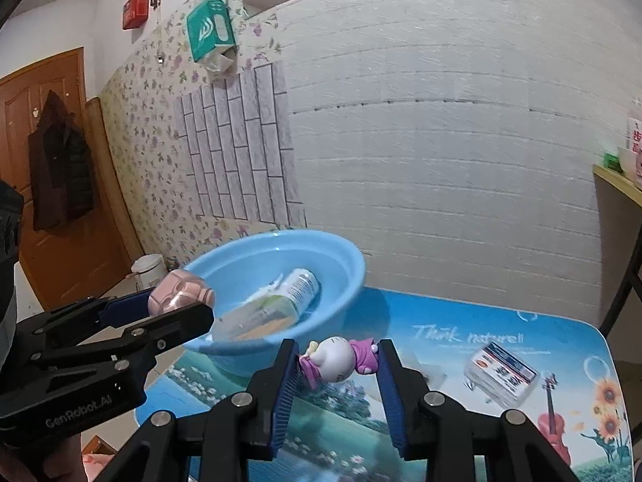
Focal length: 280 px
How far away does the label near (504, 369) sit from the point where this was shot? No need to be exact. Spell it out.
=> twenty-four centimetres
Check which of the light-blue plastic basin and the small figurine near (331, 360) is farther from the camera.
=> the light-blue plastic basin
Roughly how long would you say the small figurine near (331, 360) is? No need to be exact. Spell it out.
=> three centimetres
